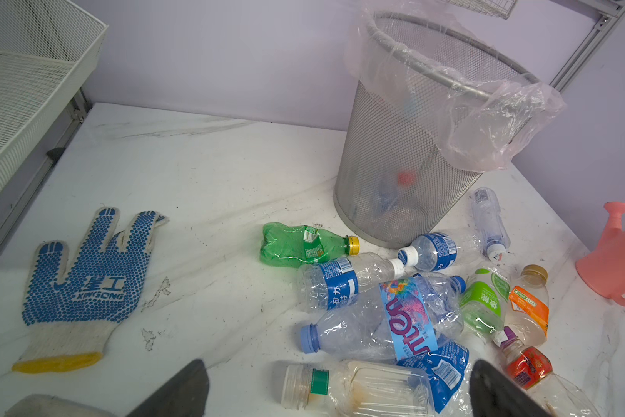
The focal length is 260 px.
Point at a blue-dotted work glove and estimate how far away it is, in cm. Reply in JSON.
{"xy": [80, 301], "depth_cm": 30.6}
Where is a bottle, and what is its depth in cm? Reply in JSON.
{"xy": [375, 399], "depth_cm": 28.1}
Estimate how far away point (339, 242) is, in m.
0.41
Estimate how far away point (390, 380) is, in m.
0.30
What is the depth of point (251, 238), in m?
0.42
